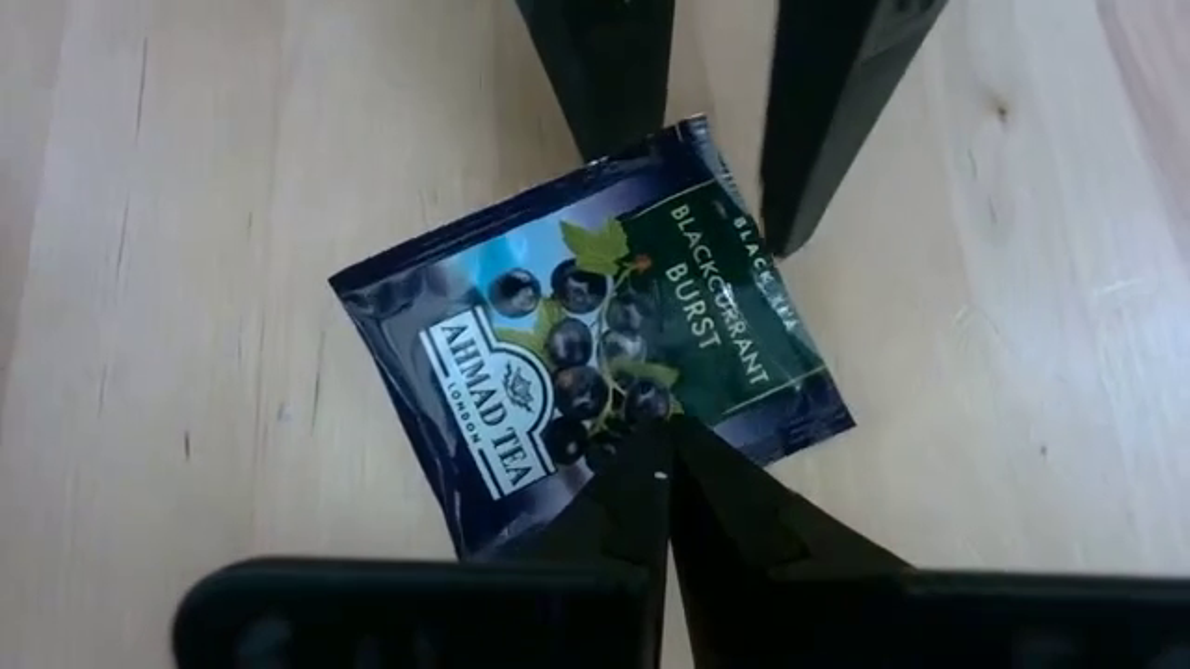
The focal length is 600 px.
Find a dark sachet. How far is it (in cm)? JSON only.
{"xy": [584, 314], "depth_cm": 11.7}
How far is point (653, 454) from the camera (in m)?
0.088
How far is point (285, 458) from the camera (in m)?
0.112
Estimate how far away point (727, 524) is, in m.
0.068
